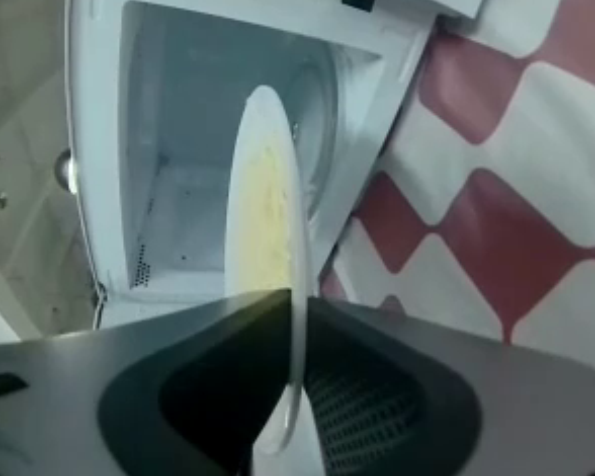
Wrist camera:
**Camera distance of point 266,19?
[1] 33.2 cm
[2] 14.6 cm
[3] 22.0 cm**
2

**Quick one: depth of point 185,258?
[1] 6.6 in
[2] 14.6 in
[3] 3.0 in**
2

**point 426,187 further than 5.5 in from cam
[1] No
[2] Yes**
2

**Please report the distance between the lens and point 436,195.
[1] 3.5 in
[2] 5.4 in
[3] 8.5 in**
3

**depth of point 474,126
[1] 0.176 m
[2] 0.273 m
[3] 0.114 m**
1

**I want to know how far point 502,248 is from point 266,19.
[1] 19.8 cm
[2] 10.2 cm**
1

